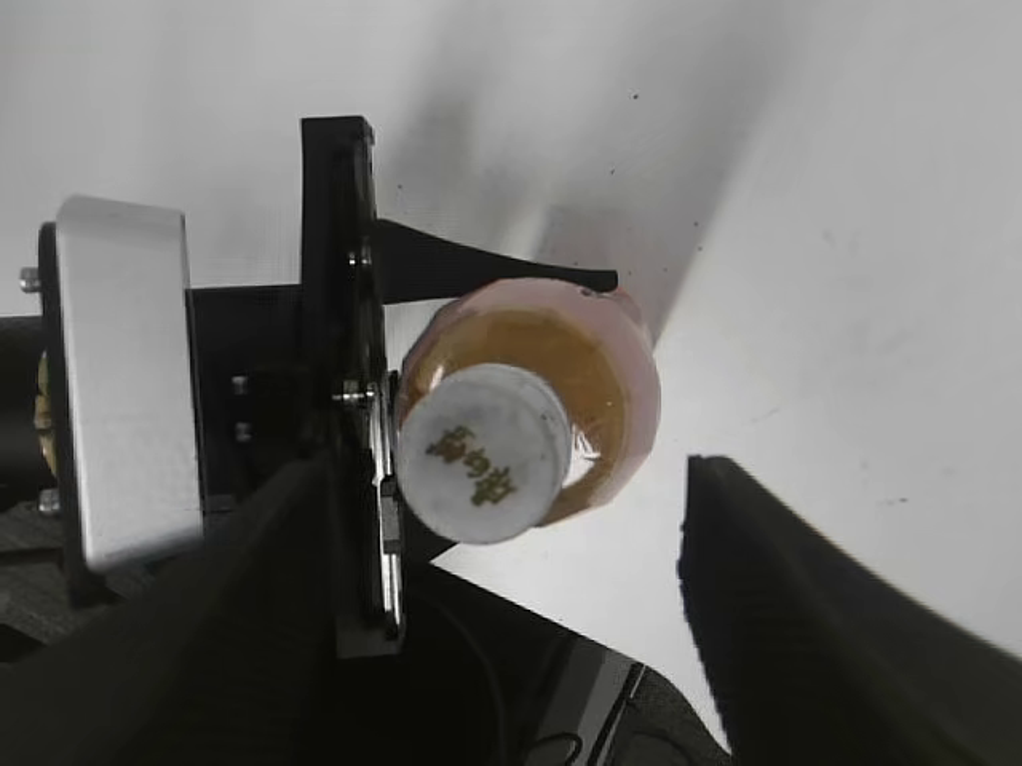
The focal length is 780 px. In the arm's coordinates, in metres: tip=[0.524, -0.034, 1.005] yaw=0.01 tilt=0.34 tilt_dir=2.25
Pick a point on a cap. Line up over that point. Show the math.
Cap: at (483, 455)
Going straight down, the gripper lands at: (507, 518)
Offset right in the image ~ -0.004 m
Offset up in the image ~ 0.010 m
Image right, in the arm's axes = (cos(yaw), sin(yaw)) = (cos(0.01), sin(0.01)) = (1.000, 0.010)
Image up, in the arm's axes = (-sin(yaw), cos(yaw)) = (-0.010, 1.000)
Move = offset right * image right + offset up * image up = -0.004 * (1.000, 0.010) + 0.010 * (-0.010, 1.000) = (-0.004, 0.010) m
New position = tip + move = (0.524, -0.034) + (-0.004, 0.010) = (0.520, -0.024) m
Length of the move = sqrt((-0.004)**2 + 0.010**2) = 0.011 m
Already lined up (within 0.02 m)? 0.011 < 0.02, so yes
